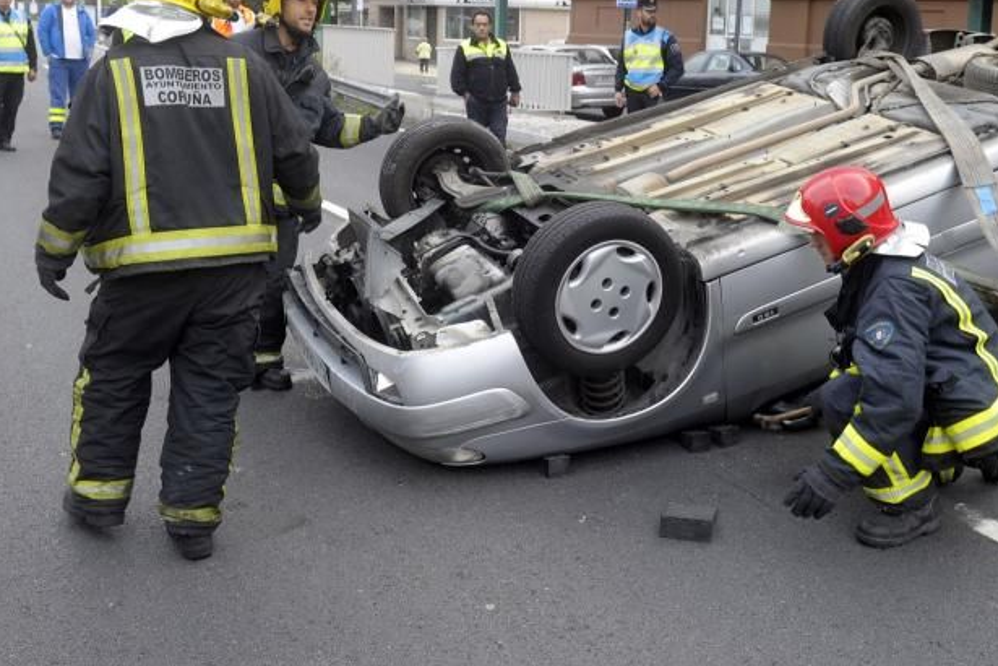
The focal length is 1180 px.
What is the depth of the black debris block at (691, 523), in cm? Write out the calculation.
Edge pixels: (659, 520), (716, 525)
Real span ≈ 18.5 cm
Span in the image = √((716 − 659)² + (525 − 520)²) = 57 px
Depth = focal length × real span ÷ span in the image = 1180 × 18.5 ÷ 57 = 383.0 cm
